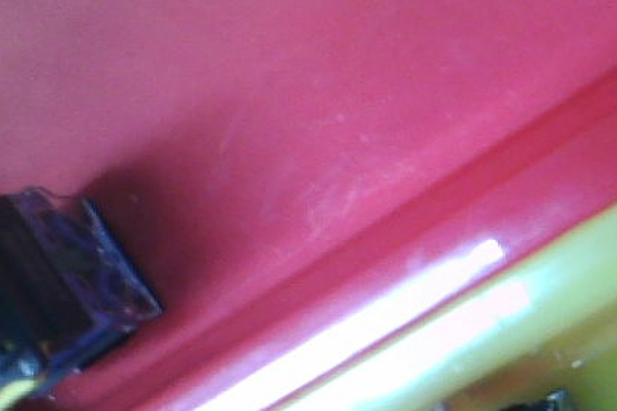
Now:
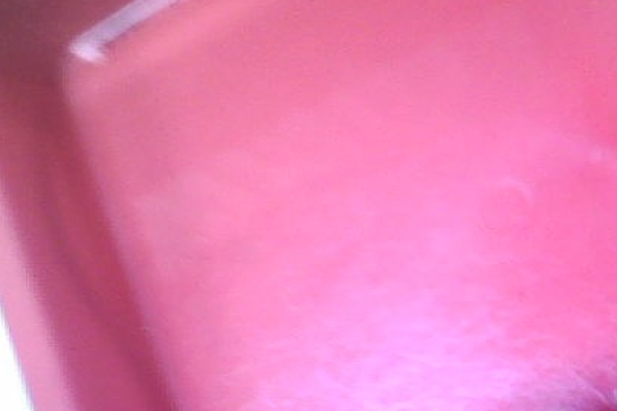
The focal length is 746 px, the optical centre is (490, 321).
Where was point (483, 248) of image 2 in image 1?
out of view
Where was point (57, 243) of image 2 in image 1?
out of view
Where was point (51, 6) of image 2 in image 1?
out of view
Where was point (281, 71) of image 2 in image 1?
out of view
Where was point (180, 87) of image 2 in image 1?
out of view
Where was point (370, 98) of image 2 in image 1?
out of view
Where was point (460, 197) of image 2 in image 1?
out of view
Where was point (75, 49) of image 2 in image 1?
out of view
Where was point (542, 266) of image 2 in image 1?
out of view
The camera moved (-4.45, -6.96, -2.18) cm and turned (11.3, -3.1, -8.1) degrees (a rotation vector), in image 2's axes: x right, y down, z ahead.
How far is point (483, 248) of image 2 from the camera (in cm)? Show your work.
Same point in image 1: out of view, so can't triangulate
Estimated depth ≈ 19.6 cm
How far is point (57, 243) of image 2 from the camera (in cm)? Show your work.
Same point in image 1: out of view, so can't triangulate
Estimated depth ≈ 21.1 cm
